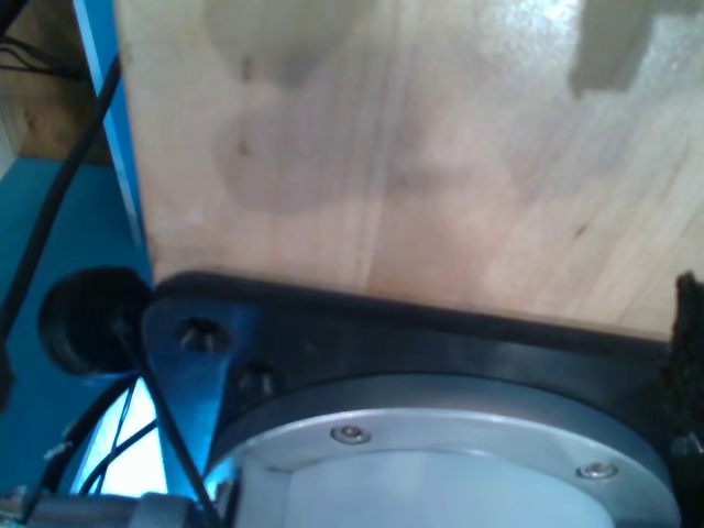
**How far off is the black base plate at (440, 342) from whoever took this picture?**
Its depth is about 136 millimetres.

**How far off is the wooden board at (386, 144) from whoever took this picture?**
Its depth is about 109 millimetres.

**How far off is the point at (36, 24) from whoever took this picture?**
Its depth is about 989 millimetres.

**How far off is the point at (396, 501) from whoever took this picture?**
Its depth is about 134 millimetres.

